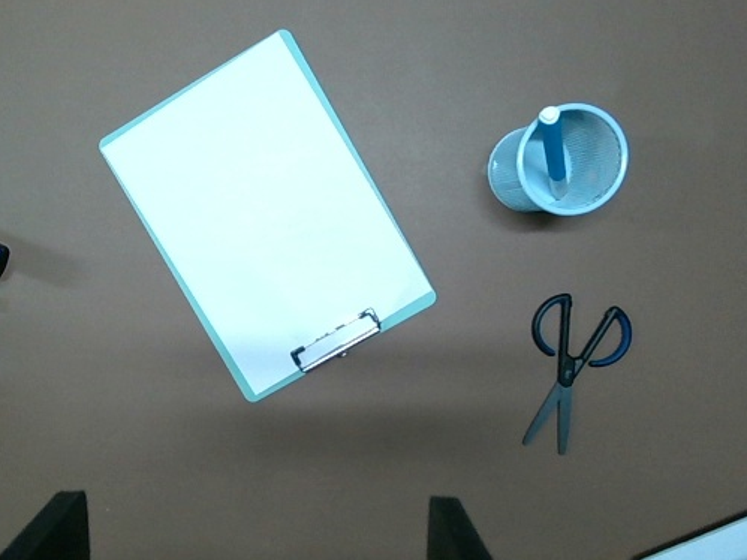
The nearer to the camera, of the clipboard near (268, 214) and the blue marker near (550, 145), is the blue marker.
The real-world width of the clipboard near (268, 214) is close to 0.22 meters.
